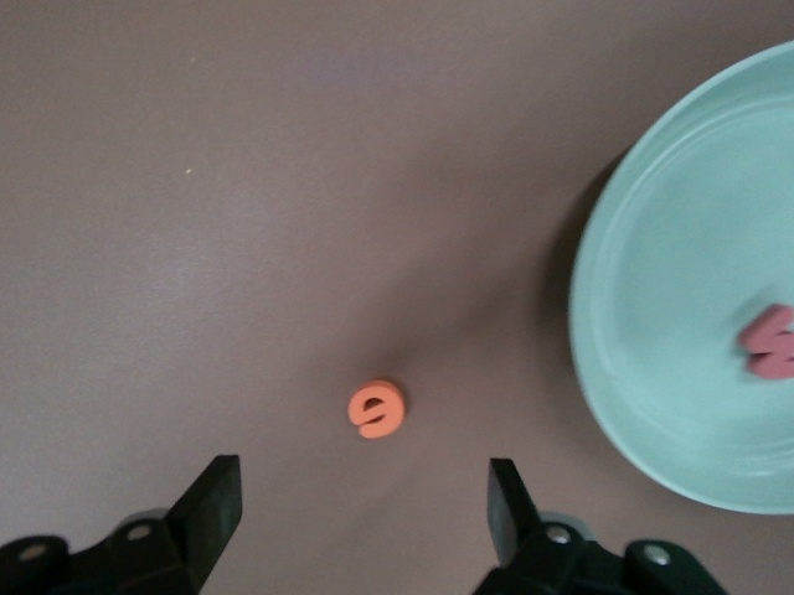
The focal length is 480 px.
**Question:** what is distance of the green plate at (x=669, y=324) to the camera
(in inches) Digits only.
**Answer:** 8.5

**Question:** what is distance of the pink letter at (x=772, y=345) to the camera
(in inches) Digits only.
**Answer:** 8.4

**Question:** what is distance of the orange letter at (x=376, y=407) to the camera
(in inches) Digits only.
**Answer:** 8.8

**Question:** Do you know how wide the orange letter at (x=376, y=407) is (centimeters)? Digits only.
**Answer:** 2.7

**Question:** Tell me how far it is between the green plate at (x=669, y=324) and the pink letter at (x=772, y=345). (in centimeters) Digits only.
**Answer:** 4.7

